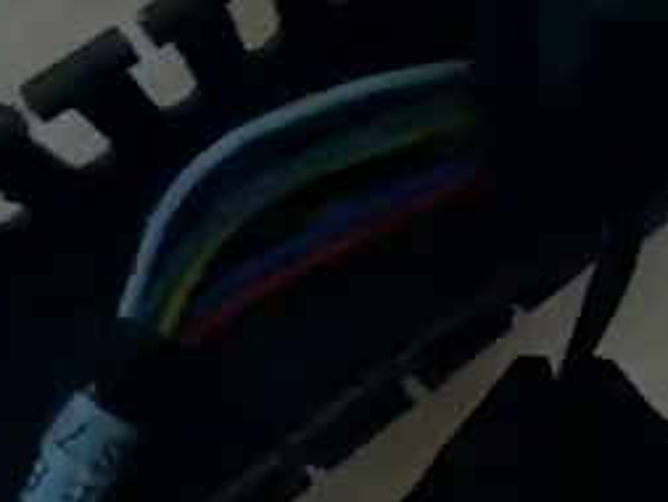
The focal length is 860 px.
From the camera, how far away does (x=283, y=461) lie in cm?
12.5

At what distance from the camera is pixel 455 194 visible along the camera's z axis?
12.8 cm

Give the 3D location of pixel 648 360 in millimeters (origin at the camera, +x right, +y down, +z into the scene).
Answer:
(52, 18, 135)

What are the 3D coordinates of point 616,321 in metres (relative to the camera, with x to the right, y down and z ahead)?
(0.046, 0.012, 0.136)

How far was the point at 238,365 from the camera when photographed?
123mm

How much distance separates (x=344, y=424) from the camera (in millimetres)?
130

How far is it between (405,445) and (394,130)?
0.162 feet

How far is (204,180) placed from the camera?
0.112 metres

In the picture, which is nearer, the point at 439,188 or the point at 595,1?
the point at 595,1

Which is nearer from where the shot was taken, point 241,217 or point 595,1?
point 595,1

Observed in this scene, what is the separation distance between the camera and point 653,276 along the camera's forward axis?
136mm

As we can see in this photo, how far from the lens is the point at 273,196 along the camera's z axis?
0.119 m

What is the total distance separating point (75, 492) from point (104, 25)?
0.075 meters

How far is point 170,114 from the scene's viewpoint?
133mm

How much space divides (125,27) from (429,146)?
54 mm

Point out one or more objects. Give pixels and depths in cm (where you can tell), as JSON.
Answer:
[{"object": "cables", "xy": [323, 167]}, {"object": "thin black strip", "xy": [605, 297], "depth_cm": 13.6}]

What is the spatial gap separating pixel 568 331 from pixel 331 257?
4.2 centimetres
